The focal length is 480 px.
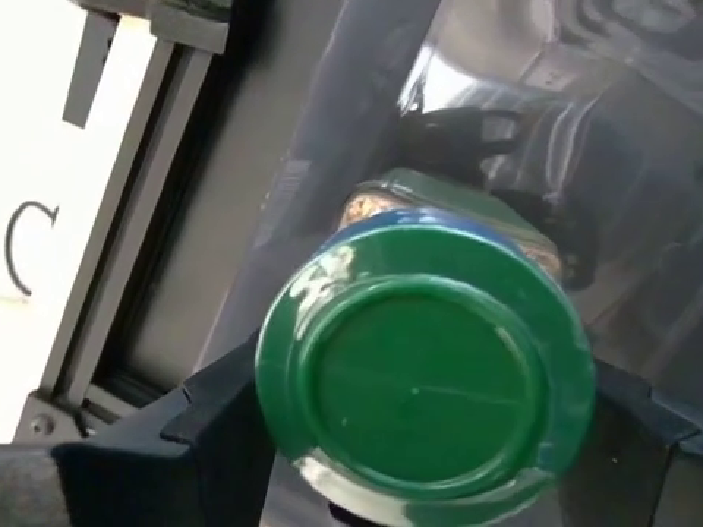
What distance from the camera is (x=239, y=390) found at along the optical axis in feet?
0.238

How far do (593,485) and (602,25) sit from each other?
13.6 cm

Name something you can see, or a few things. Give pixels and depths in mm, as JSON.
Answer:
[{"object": "green-lidded jar", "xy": [423, 384], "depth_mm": 68}]

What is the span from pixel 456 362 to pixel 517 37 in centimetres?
12.6

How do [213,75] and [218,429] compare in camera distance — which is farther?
[213,75]

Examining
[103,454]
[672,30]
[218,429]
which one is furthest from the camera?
[672,30]

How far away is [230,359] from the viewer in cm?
8.4

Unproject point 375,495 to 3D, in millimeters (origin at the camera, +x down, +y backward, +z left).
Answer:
(35, -71, -4)

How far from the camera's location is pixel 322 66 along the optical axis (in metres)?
0.160

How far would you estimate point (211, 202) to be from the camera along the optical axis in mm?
175

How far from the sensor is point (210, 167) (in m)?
0.172

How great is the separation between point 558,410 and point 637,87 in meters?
0.127

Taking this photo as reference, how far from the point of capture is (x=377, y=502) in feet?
0.234

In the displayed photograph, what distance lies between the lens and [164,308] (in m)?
0.188

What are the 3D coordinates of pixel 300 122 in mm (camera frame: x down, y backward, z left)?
(-49, -165, 18)

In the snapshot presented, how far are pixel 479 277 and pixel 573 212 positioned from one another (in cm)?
11.0

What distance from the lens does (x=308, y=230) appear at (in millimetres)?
172

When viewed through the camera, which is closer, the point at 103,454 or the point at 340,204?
the point at 103,454
